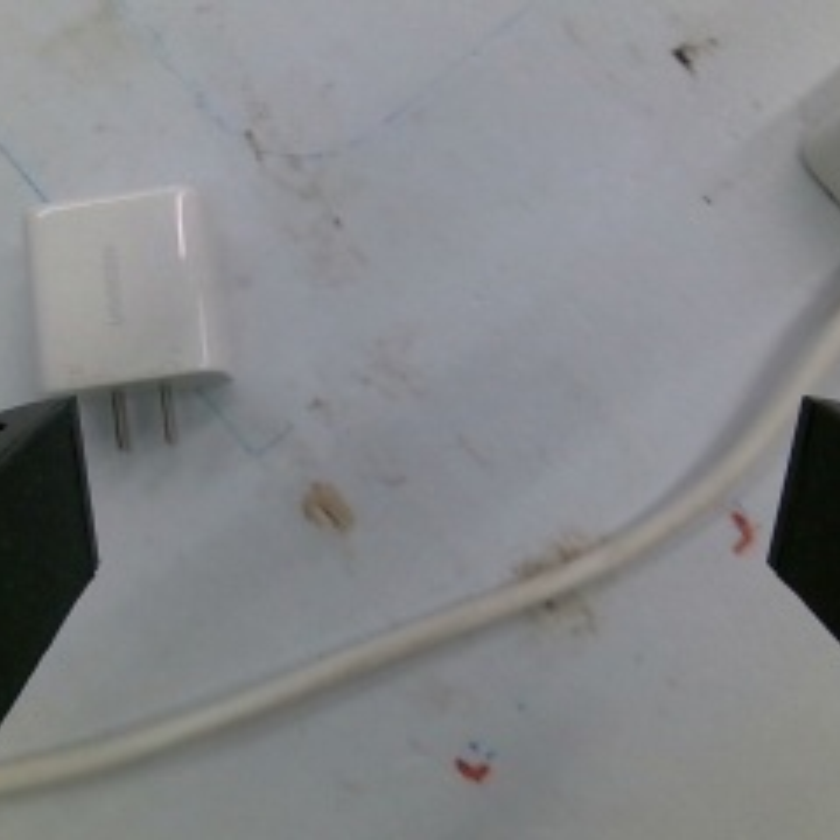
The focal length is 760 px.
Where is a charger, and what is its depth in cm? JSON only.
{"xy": [127, 292], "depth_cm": 18.8}
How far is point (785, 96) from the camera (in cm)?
21.7
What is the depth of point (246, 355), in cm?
21.3
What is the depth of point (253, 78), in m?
0.220
